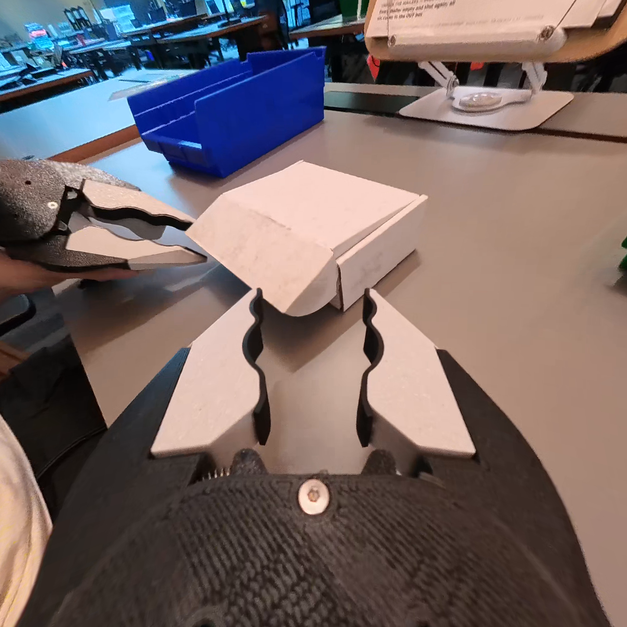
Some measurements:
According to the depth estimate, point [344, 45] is 1742 millimeters from the camera.
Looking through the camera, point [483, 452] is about 61 millimeters away.
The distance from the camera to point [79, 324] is 260 millimeters.
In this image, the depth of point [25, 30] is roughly 4073 millimeters.
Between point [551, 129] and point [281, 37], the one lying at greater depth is point [281, 37].
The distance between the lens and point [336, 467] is 151 millimeters.
